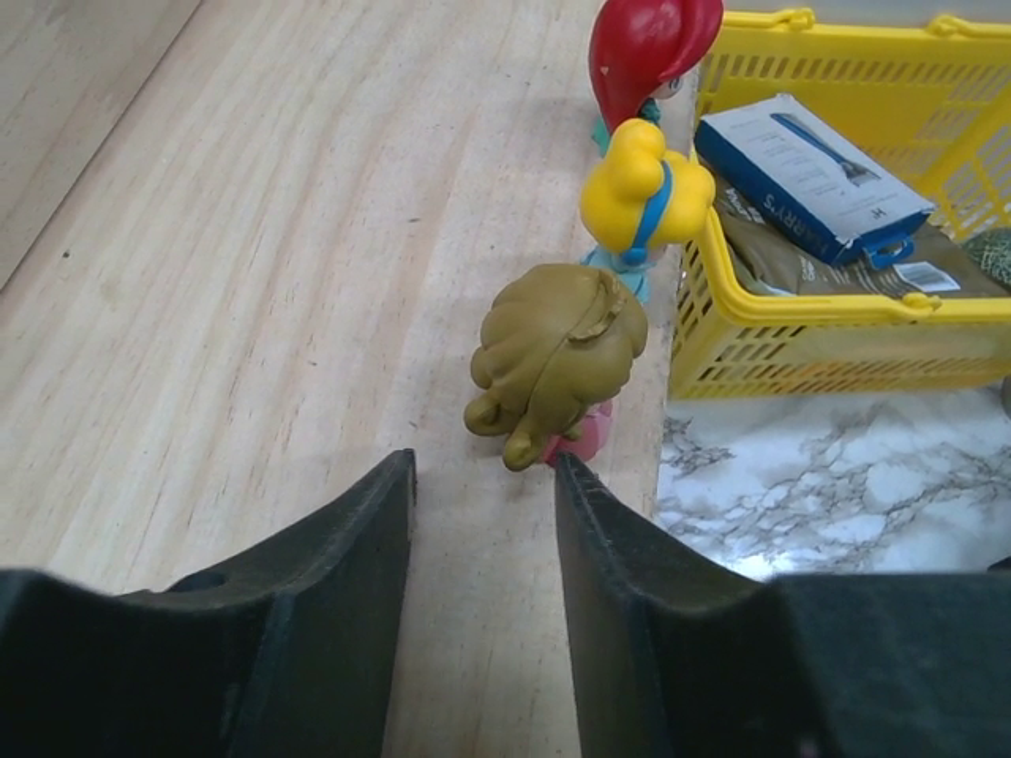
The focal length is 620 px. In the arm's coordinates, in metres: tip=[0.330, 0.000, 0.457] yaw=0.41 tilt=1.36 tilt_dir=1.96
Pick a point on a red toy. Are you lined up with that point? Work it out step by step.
Red toy: at (648, 43)
Spot straight below the gripper: (480, 481)
Error right in the image ≈ 0.042 m
Error up in the image ≈ 0.115 m
Image right, in the arm's axes = (cos(yaw), sin(yaw)) = (cos(0.41), sin(0.41)) = (0.917, 0.399)
Image up, in the arm's axes = (-sin(yaw), cos(yaw)) = (-0.399, 0.917)
Move = error right * image right + error up * image up = 0.042 * (0.917, 0.399) + 0.115 * (-0.399, 0.917) = (-0.007, 0.122) m
Goal = tip + move = (0.330, 0.000) + (-0.007, 0.122) = (0.323, 0.122) m
Distance to move = sqrt((-0.007)^2 + 0.122^2) = 0.122 m
Lined up (within 0.02 m)? 0.122 >= 0.02, so no
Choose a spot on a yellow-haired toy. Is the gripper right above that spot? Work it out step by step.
Yellow-haired toy: at (648, 198)
Spot straight below the gripper: (480, 481)
Error right in the image ≈ 0.036 m
Error up in the image ≈ 0.054 m
Image right, in the arm's axes = (cos(yaw), sin(yaw)) = (cos(0.41), sin(0.41)) = (0.917, 0.399)
Image up, in the arm's axes = (-sin(yaw), cos(yaw)) = (-0.399, 0.917)
Move = error right * image right + error up * image up = 0.036 * (0.917, 0.399) + 0.054 * (-0.399, 0.917) = (0.011, 0.064) m
Goal = tip + move = (0.330, 0.000) + (0.011, 0.064) = (0.341, 0.064) m
Distance to move = sqrt(0.011^2 + 0.064^2) = 0.065 m
Lined up (within 0.02 m)? 0.065 >= 0.02, so no
